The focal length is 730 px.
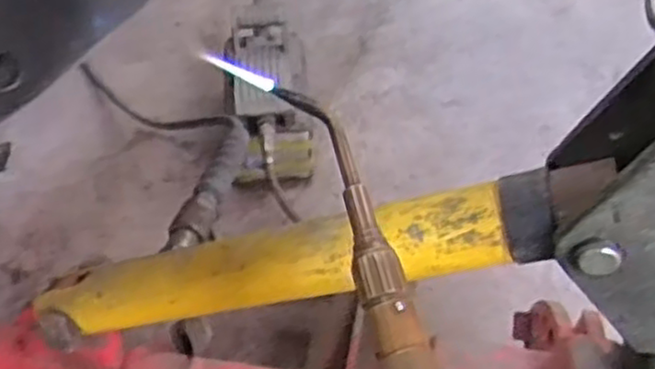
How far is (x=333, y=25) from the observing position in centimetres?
145.1

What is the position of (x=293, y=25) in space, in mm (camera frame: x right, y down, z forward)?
(-67, -319, 1470)

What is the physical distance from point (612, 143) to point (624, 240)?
67 mm

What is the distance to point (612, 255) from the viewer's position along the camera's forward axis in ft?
1.395

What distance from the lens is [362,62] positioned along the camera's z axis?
1394 millimetres

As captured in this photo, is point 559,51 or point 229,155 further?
point 559,51

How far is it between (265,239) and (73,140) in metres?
0.824

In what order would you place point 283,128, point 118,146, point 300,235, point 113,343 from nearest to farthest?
1. point 300,235
2. point 113,343
3. point 283,128
4. point 118,146

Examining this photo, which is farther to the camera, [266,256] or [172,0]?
[172,0]

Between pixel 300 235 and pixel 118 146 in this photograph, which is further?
pixel 118 146

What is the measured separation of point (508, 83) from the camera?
1387 millimetres

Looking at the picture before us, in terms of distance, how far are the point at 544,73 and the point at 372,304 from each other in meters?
1.090

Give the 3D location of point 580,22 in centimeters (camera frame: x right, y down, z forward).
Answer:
(48.6, -31.2, 141.5)

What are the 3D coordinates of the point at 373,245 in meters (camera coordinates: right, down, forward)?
(0.023, 0.031, 0.371)

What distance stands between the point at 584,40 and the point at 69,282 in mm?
1069

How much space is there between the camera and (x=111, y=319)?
0.603 m

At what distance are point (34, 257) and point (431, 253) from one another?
0.799 m

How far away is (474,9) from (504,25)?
0.335 feet

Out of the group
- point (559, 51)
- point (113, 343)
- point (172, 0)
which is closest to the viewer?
point (113, 343)

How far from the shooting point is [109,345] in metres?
0.669

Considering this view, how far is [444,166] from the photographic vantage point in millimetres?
1173

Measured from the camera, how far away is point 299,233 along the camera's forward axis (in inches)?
20.62

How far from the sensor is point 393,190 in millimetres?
1309
